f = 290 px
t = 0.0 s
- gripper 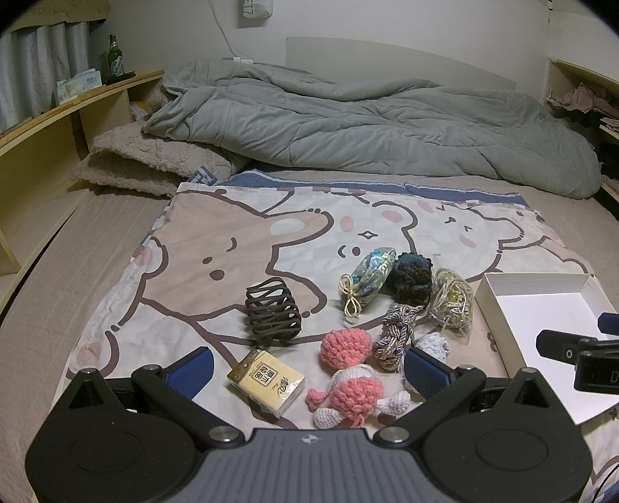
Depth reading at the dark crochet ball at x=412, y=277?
Around 386 millimetres
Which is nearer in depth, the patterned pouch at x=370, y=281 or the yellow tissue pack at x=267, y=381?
The yellow tissue pack
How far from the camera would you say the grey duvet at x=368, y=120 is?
Around 822 millimetres
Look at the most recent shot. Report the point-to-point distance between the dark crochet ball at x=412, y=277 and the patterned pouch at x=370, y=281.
Around 66 millimetres
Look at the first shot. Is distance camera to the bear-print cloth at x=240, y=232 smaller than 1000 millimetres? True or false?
True
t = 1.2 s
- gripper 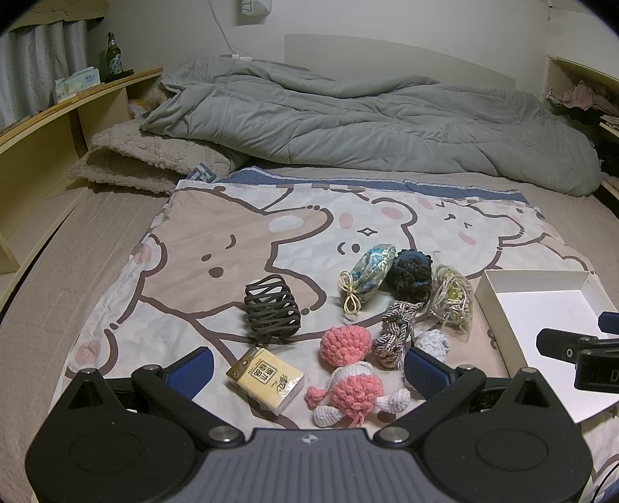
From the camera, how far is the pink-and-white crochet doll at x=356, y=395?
Around 270 millimetres
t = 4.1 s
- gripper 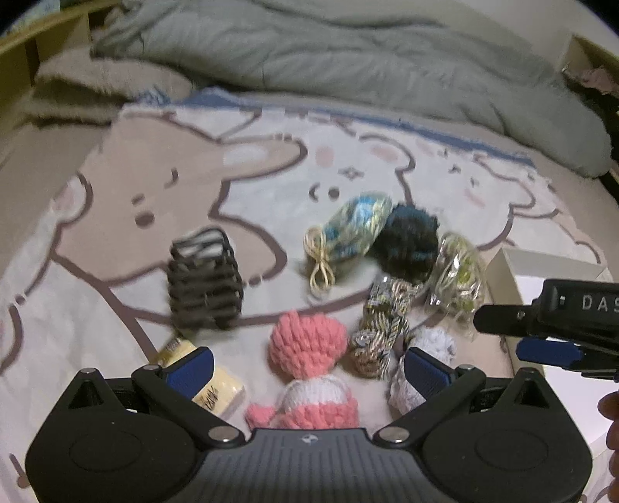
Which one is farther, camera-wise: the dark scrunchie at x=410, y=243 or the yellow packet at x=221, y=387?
The dark scrunchie
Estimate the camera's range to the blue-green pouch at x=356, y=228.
Around 246 millimetres
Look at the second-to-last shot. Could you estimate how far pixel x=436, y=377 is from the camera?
Around 106 millimetres
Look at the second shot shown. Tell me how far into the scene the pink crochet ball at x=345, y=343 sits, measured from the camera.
Around 317 millimetres
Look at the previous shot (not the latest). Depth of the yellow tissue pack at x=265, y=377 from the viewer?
Around 305 millimetres
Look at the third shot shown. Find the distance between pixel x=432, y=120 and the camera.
Around 599 millimetres
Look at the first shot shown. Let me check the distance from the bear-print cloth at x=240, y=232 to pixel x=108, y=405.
Around 502 millimetres
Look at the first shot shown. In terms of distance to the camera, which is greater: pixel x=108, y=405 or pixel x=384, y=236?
Pixel x=384, y=236
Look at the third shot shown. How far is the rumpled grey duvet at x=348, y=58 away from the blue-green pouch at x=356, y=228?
Around 573 millimetres
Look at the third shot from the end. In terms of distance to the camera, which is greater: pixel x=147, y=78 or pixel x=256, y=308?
Pixel x=147, y=78
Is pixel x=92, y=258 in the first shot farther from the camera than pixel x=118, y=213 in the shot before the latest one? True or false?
False
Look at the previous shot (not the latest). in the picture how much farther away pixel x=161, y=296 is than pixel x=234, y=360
Around 64 millimetres
